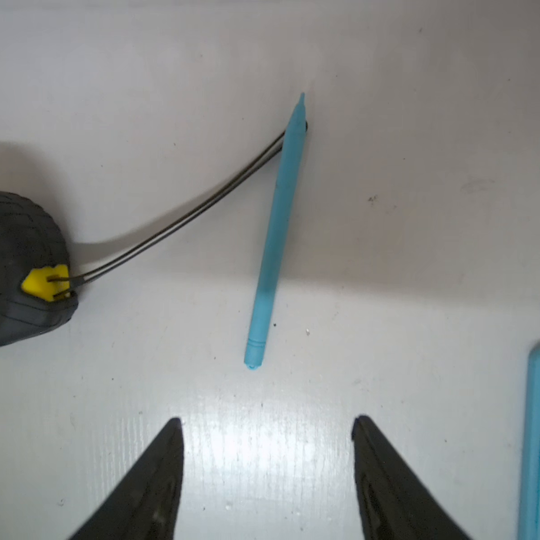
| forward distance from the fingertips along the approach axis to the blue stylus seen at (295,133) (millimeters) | 86 |
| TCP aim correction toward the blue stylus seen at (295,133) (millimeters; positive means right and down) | [15, -77] |
